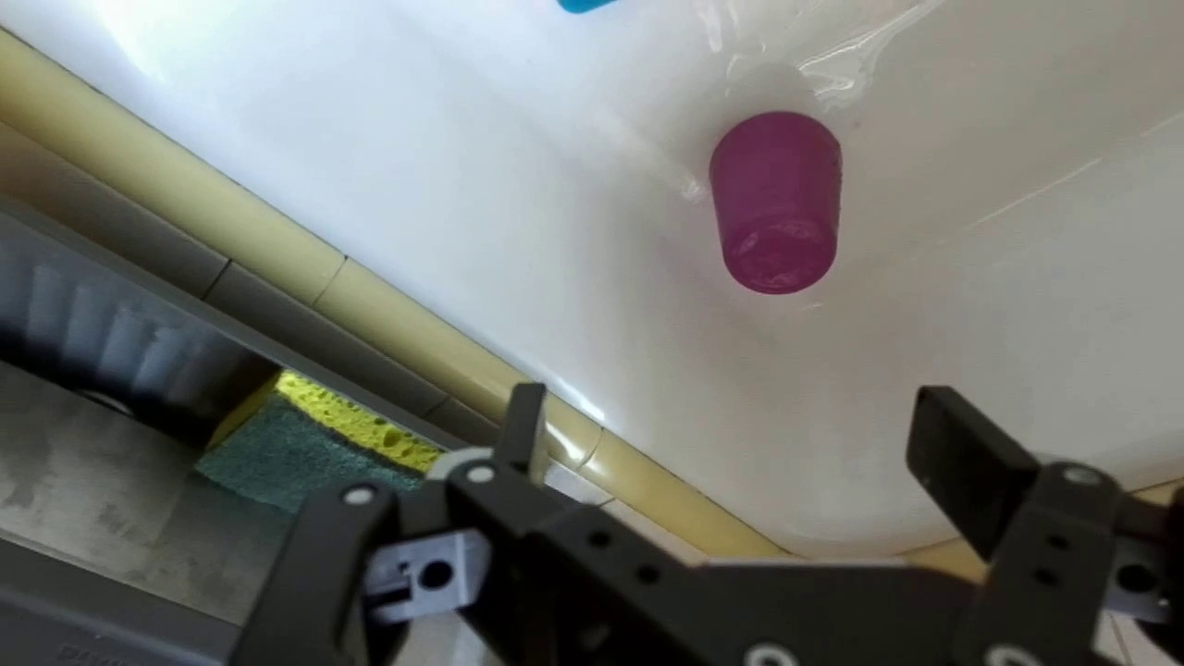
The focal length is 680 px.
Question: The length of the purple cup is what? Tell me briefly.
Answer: I'd put the purple cup at 0.104 m.

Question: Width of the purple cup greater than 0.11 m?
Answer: No

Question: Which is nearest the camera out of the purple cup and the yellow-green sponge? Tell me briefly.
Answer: It looks like the yellow-green sponge is nearer.

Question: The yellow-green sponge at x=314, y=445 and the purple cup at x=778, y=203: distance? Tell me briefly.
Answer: ~0.238 m

